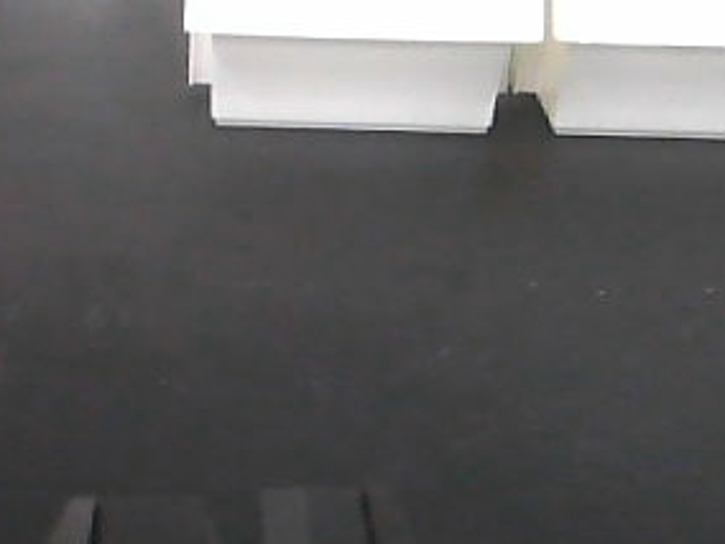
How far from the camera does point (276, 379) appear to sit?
1.338 ft

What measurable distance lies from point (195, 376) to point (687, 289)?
191 millimetres

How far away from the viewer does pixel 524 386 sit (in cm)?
41.9

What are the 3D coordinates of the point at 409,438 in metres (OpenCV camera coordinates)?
(0.015, 0.051, 0.390)

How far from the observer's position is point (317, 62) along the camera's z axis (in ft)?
1.830

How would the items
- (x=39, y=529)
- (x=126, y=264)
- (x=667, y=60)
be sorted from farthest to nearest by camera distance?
(x=667, y=60)
(x=126, y=264)
(x=39, y=529)

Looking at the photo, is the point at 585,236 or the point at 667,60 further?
the point at 667,60

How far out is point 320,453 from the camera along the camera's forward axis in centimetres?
37.9

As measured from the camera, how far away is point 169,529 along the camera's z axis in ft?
0.352

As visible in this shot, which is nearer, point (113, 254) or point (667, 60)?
point (113, 254)

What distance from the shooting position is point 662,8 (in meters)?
0.552

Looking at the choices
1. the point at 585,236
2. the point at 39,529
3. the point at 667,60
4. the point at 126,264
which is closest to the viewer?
the point at 39,529

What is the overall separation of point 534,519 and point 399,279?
12.9cm

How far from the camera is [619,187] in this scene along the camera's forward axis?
0.549 metres

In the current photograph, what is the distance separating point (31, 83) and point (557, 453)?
1.106 ft

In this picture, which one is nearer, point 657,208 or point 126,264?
point 126,264

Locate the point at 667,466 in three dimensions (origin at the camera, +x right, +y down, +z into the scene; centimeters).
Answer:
(9.1, 5.8, 39.2)

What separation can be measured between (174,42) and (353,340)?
0.293 m

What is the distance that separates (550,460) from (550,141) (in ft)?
0.750

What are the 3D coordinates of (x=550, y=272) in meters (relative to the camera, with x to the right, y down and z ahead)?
(0.070, 0.000, 0.483)

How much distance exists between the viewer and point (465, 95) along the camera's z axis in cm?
57.3

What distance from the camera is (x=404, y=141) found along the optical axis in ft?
1.881

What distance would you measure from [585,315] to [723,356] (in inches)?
1.85
